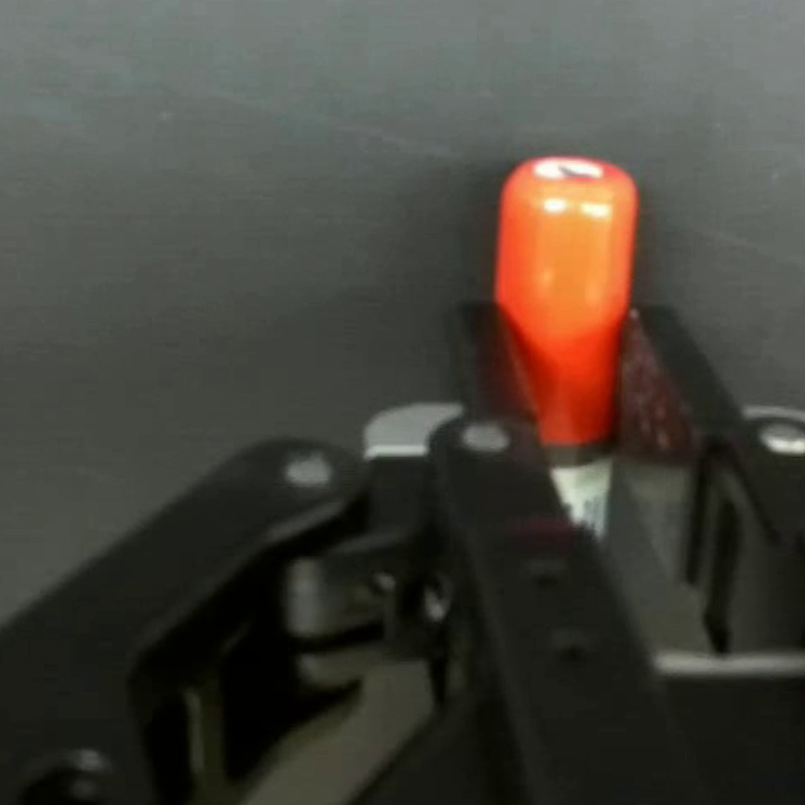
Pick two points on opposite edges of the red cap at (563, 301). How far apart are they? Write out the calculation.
Real size ~ 1.8 cm
Edges: (494, 296), (629, 307)
Apparent size = sqrt((629 - 494)**2 + (307 - 296)**2) = 135 px
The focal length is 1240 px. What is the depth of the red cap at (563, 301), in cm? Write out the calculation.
Depth = focal length * real size / apparent size = 1240 * 1.8 / 135 = 16.5 cm
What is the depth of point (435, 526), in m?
0.122
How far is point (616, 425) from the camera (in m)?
0.167
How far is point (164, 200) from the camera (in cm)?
17.8
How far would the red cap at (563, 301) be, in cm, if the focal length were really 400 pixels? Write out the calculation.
Depth = focal length * real size / apparent size = 400 * 1.8 / 135 = 5.3 cm
